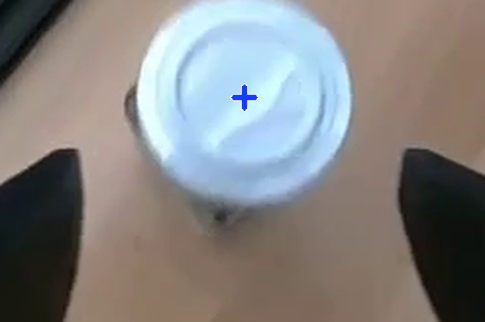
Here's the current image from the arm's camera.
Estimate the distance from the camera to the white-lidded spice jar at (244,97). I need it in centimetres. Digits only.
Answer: 13.0
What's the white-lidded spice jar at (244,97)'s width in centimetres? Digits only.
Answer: 4.4
